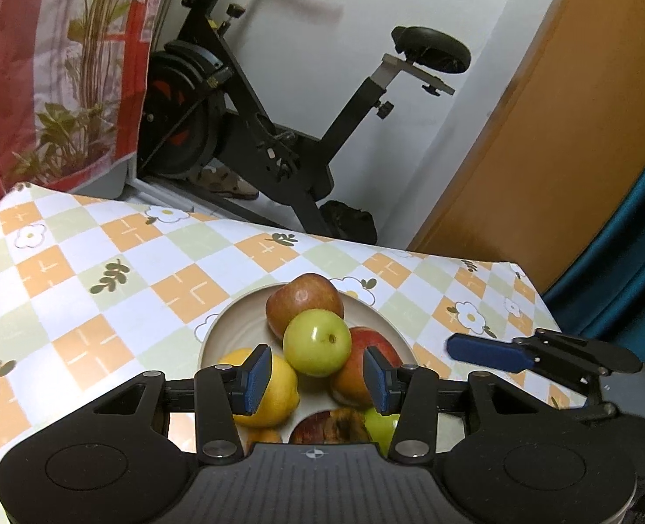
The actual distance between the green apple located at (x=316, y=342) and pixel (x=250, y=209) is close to 1.061m.
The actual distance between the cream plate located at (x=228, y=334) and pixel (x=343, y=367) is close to 0.095m.
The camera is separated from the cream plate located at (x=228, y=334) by 0.250m.
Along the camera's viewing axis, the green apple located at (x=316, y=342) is 0.204m out.
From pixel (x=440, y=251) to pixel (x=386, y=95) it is 0.660m.
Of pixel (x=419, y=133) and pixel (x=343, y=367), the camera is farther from pixel (x=419, y=133).
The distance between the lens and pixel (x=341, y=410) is 0.192m.
